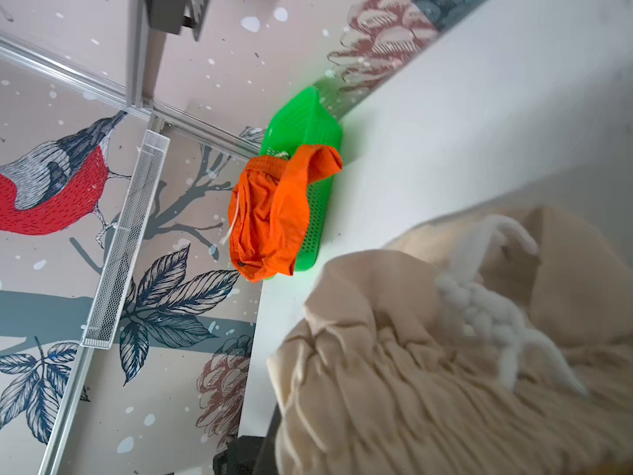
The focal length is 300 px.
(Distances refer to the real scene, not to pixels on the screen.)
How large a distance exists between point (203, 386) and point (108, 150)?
1.969 feet

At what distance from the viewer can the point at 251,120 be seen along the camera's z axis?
782 millimetres

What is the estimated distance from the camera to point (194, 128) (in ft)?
2.637

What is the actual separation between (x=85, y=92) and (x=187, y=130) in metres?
0.238

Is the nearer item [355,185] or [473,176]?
[473,176]

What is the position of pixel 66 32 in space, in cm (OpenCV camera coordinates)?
(-50.9, -39.0, 58.1)

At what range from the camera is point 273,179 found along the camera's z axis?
712 millimetres

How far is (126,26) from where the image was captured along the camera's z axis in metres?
0.560

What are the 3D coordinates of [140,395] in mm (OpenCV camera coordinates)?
(-410, 345, 664)

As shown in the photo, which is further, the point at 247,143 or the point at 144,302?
the point at 247,143

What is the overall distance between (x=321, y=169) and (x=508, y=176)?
0.925 ft

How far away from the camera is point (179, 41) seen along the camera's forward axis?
58.8cm

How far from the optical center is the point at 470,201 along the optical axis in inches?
14.19

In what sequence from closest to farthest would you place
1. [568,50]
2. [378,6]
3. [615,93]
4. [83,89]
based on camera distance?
[615,93], [568,50], [378,6], [83,89]

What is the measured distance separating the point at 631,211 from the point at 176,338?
0.806m

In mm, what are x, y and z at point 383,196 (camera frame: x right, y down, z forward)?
(107, -61, 486)

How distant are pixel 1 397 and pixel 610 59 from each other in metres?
1.010

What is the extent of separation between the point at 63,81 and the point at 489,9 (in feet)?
2.812

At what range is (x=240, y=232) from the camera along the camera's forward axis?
2.268 feet

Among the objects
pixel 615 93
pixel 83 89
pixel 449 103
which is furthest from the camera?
pixel 83 89

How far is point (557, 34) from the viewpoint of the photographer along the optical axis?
32.7 cm

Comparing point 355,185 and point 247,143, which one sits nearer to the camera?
point 355,185

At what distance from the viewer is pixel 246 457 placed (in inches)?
9.87
